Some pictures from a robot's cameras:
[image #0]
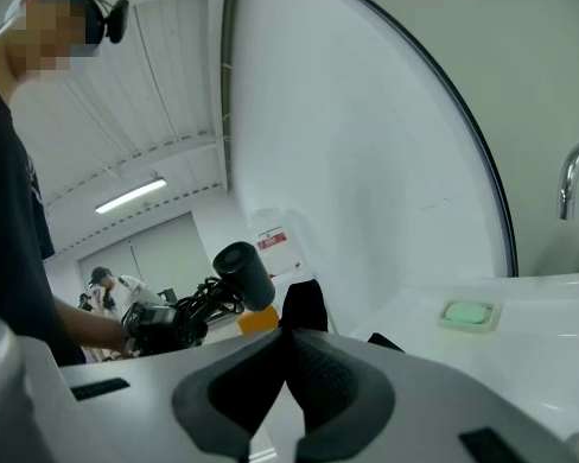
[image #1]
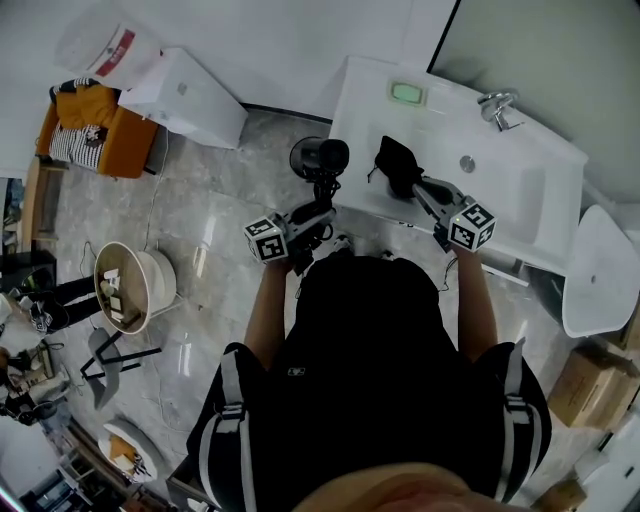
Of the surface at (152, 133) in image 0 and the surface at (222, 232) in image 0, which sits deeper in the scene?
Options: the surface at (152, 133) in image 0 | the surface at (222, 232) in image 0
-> the surface at (222, 232) in image 0
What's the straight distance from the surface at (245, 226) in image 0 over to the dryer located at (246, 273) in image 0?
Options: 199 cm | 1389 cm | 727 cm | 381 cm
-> 381 cm
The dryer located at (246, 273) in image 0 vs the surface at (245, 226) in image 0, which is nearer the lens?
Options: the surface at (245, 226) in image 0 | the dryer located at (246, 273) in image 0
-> the dryer located at (246, 273) in image 0
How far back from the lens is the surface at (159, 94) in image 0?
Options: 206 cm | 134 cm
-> 134 cm
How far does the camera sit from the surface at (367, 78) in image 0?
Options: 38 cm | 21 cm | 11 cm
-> 38 cm
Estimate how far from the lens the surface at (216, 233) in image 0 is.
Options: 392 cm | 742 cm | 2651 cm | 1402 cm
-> 392 cm
